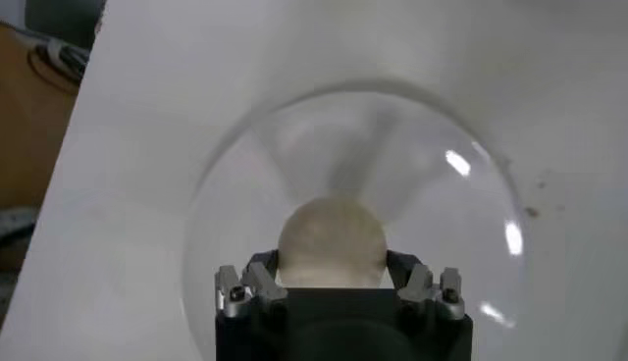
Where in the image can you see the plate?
[244, 185]

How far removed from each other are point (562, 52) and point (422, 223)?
0.727 feet

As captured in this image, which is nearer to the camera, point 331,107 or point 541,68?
point 331,107

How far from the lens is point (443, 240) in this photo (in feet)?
1.048

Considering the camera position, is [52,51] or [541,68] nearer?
[541,68]

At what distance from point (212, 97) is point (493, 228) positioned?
29.1 cm

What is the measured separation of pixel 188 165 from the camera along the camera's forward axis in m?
0.298

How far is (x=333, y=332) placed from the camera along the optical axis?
0.133 meters

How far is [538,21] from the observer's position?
31.8 cm

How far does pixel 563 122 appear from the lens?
12.88 inches

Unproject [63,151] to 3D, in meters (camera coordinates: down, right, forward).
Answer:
(-0.029, -0.227, 0.288)

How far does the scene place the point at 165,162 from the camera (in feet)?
0.972

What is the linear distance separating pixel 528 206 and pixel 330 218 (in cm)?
23.1

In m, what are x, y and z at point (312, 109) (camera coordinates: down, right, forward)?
(-0.065, -0.004, 0.283)

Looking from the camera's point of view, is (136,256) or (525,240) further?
(525,240)

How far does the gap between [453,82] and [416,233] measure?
15.1cm

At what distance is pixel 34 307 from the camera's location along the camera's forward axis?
293mm

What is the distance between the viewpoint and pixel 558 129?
0.327m
